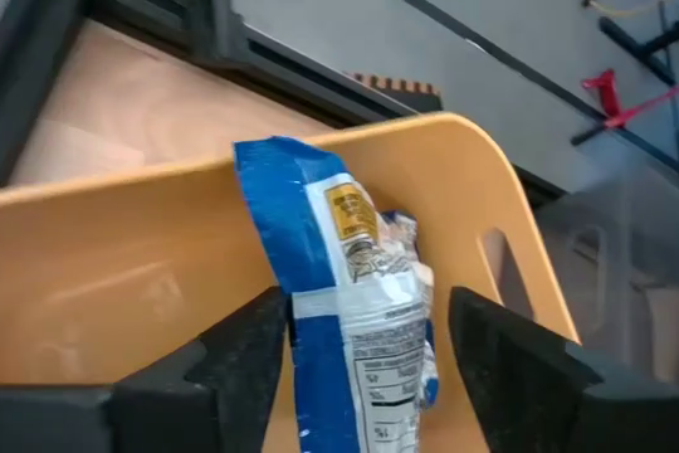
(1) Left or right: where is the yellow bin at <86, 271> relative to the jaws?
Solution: left
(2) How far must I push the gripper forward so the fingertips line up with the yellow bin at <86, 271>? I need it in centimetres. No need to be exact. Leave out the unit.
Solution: 4
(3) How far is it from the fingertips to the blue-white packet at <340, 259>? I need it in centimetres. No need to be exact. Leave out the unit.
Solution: 2
